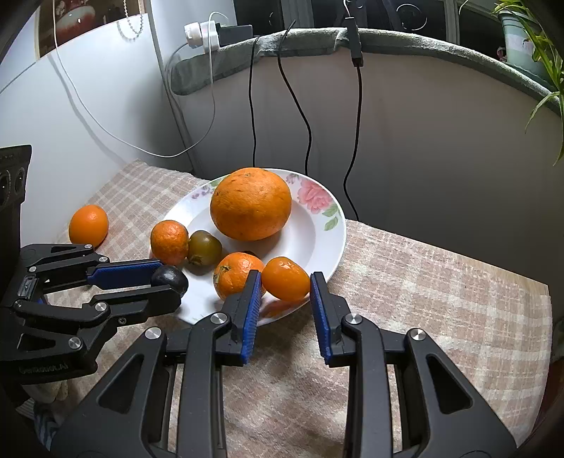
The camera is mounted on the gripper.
Which is nearer the right edge of the frame, the dark fruit at pixel (171, 276) or the small orange at pixel (282, 277)?
Answer:
the small orange
If I want to set a napkin beside the small orange at pixel (282, 277) on the side facing the dark fruit at pixel (171, 276), which side of the small orange at pixel (282, 277) is that in the image, right or left?
Answer:
left
